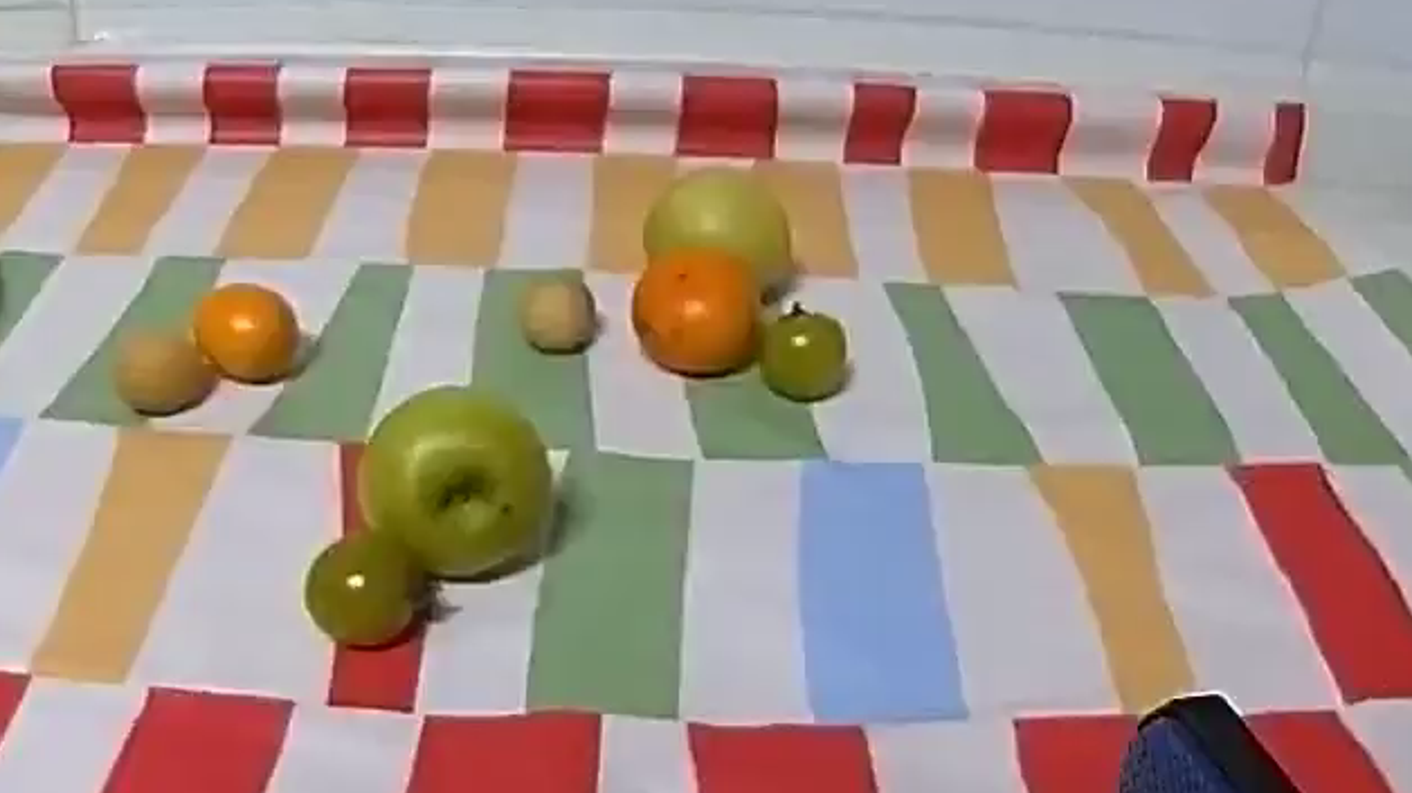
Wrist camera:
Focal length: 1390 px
To centre the green apple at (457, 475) in view, should the wrist camera pan right or left?
Options: right | left
Answer: left
Pushing the green apple rightward: does that bring it nearer the image centre?
Options: yes | no
Answer: yes
